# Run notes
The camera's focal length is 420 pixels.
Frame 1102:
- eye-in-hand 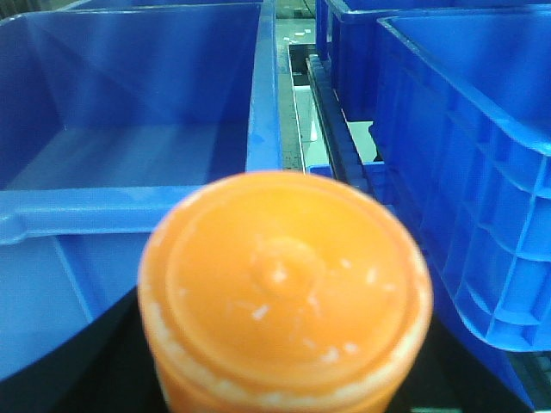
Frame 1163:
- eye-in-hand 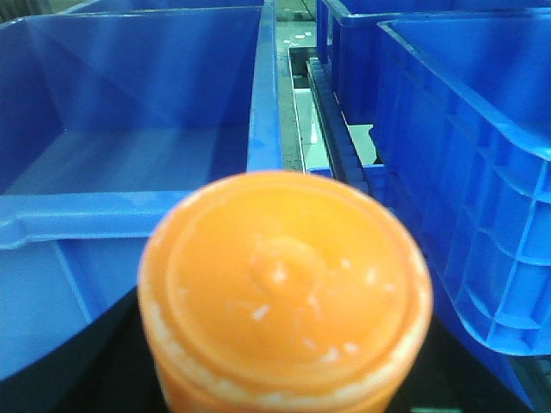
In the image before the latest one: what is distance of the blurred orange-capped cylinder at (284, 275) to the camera I'd estimate 3.0 inches.
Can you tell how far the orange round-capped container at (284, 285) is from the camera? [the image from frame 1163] The depth is 2.8 inches.
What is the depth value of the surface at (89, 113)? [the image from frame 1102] Approximately 25.2 inches.
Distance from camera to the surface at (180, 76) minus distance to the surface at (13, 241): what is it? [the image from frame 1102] The gap is 16.2 inches.
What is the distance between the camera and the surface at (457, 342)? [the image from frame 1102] Approximately 3.5 inches.
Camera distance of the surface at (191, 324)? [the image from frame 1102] The surface at (191, 324) sits about 2.8 inches away.
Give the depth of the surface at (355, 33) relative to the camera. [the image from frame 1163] 22.9 inches.
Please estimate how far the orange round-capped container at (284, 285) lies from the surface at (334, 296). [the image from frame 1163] About 0.3 inches, straight-line.
